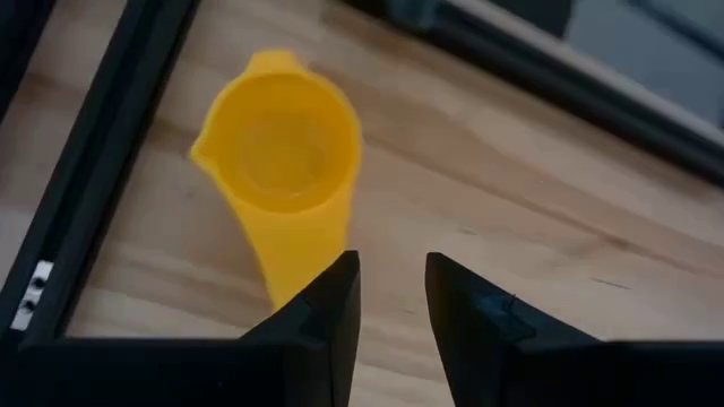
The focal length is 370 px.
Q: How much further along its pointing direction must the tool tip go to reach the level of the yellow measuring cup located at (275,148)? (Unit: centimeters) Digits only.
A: 8.8
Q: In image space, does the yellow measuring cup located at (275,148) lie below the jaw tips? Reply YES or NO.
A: NO.
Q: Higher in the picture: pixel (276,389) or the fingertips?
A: The fingertips.
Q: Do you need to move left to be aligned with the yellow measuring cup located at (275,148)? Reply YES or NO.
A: YES.
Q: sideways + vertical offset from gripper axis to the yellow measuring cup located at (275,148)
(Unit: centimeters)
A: left by 5.5; up by 2.0
